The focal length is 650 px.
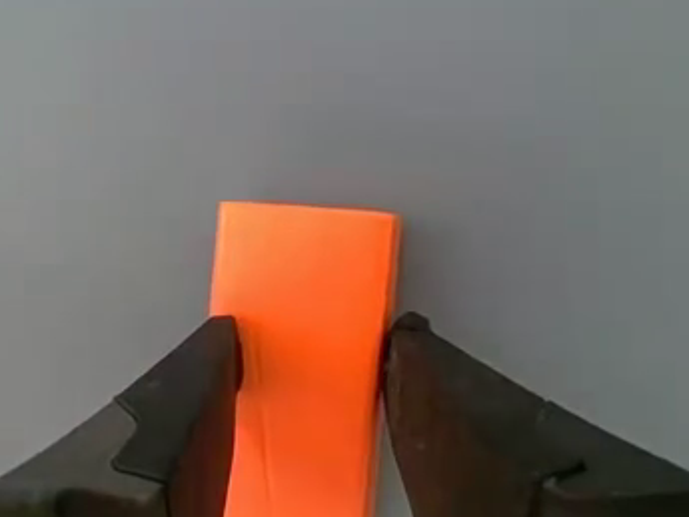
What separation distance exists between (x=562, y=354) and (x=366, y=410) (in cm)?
3.7

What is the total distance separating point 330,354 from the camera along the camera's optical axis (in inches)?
4.11

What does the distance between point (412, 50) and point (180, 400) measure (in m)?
0.073

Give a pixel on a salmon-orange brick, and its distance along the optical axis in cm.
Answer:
(300, 378), 10.5 cm

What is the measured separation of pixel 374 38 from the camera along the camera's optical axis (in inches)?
4.50

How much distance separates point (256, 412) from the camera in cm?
10.6

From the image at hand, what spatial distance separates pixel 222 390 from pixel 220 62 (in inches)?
2.45

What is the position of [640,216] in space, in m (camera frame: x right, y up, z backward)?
(0.048, 0.007, -0.115)

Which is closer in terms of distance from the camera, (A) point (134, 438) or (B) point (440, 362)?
(A) point (134, 438)

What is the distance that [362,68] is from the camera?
0.377ft

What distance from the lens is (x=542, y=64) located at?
11.3 cm

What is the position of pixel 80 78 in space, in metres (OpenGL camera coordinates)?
(-0.051, 0.035, -0.119)

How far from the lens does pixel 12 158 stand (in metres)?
0.121

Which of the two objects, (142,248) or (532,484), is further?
(142,248)

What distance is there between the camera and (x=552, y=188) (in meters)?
0.115

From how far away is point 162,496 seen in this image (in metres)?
0.059

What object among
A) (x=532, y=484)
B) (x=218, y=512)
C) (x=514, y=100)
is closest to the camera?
(x=532, y=484)

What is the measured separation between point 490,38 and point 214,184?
0.054 meters
